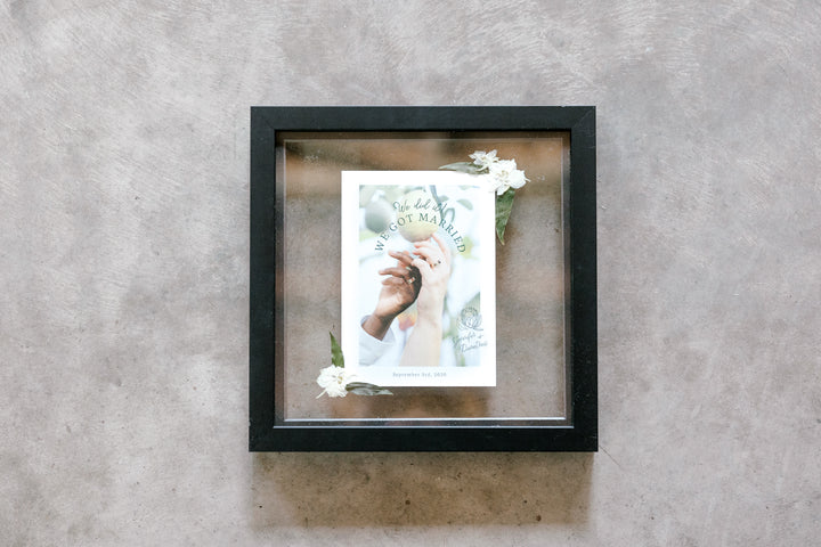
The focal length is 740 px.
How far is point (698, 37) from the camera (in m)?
0.641
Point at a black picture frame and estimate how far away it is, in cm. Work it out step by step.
Location: (574, 274)
Endpoints: (252, 315), (594, 250)
Span in pixels = √((594 − 252)² + (315 − 250)²) = 348 px
True span ≈ 28.5 cm
Depth = focal length × true span ÷ span in pixels = 740 × 28.5 ÷ 348 = 60.6 cm
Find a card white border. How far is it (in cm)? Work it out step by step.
Location: (351, 283)
Endpoints: (397, 171), (433, 385)
Span in pixels = √((433 − 397)² + (385 − 171)²) = 217 px
True span ≈ 18.0 cm
Depth = focal length × true span ÷ span in pixels = 740 × 18.0 ÷ 217 = 61.4 cm
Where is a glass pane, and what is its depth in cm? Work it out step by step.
Location: (512, 271)
Endpoints: (282, 230), (565, 326)
Span in pixels = √((565 − 282)² + (326 − 230)²) = 299 px
True span ≈ 24.9 cm
Depth = focal length × true span ÷ span in pixels = 740 × 24.9 ÷ 299 = 61.6 cm
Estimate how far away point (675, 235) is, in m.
0.639
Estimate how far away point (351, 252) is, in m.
0.613
